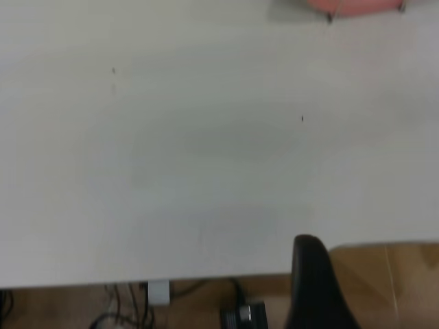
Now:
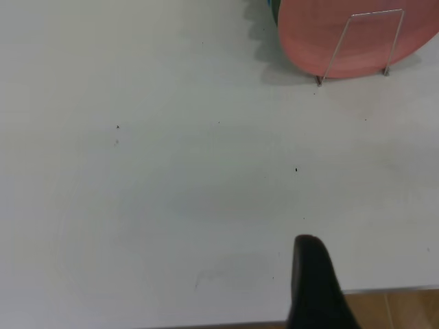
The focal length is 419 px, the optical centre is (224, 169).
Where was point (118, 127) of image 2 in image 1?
[113, 70]
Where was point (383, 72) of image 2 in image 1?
[399, 8]
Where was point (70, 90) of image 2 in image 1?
[62, 26]
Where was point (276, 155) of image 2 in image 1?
[281, 101]
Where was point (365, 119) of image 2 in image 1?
[378, 62]
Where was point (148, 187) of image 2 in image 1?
[148, 134]
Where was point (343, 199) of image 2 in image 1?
[350, 149]
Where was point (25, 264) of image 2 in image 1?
[26, 211]
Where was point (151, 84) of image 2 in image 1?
[148, 20]
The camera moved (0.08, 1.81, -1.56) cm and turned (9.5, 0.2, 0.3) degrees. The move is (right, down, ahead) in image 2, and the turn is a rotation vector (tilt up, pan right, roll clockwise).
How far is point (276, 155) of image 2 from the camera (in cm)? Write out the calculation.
In image 1: (281, 101)
Lens distortion: small
Without the rotation = (281, 101) rotated by (-9.5, -0.2, -0.3) degrees = (279, 171)
Parallax in y = 171 - 155 = 16 px
Pixels from centre = 171 - 169 = 2 px
Depth = (focal length · move down - pixels from centre · move ahead) / parallax = (419 · 1.81 - 2 · (-1.56)) / 16 = (758.39 - (-3.12)) / 16 = 761.51 / 16 = 47.6 cm
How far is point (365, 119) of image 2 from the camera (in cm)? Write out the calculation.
In image 1: (378, 62)
Lens distortion: small
Without the rotation = (378, 62) rotated by (-9.5, -0.2, -0.3) degrees = (372, 133)
Parallax in y = 133 - 119 = 14 px
Pixels from centre = 133 - 169 = -36 px
Depth = (focal length · move down - pixels from centre · move ahead) / parallax = (419 · 1.81 - (-36) · (-1.56)) / 14 = (758.39 - 56.16) / 14 = 702.23 / 14 = 50.2 cm
